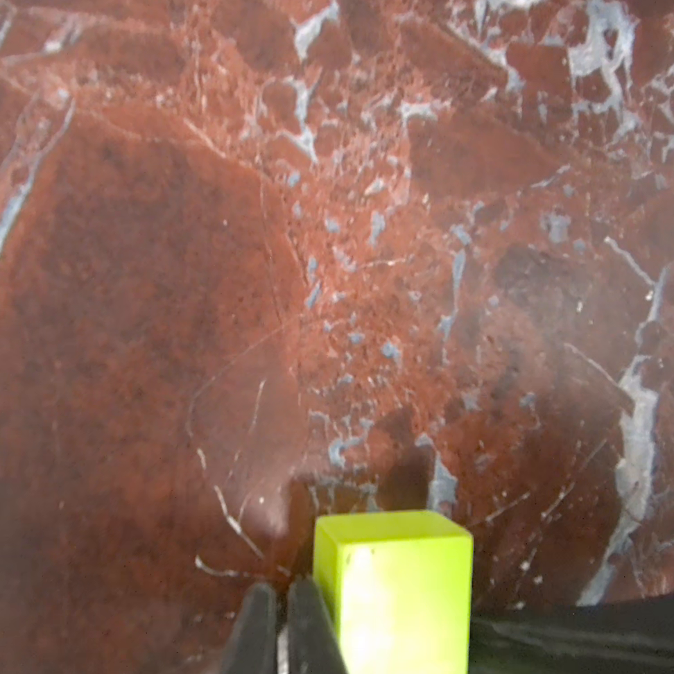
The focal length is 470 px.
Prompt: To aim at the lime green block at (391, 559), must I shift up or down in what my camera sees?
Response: Up

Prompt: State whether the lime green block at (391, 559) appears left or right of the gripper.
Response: Right

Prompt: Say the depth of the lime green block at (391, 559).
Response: 89mm

